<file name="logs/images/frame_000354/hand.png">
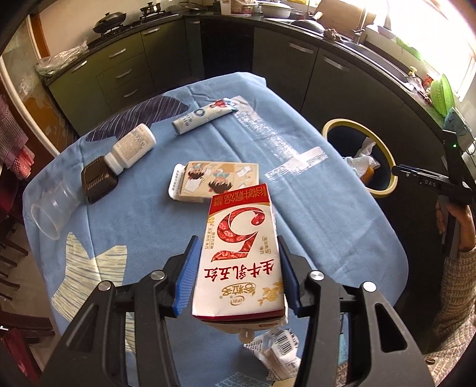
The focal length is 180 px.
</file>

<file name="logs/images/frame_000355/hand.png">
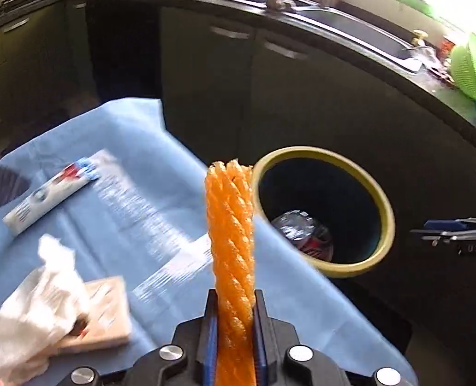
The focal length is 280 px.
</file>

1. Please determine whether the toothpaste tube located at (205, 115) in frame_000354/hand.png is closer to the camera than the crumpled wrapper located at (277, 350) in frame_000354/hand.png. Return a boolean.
false
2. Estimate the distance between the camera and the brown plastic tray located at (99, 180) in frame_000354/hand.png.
22.3 cm
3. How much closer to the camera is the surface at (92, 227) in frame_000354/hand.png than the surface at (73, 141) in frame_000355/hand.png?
11.3 cm
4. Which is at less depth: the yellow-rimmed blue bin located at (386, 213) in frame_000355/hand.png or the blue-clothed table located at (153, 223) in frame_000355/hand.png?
the blue-clothed table
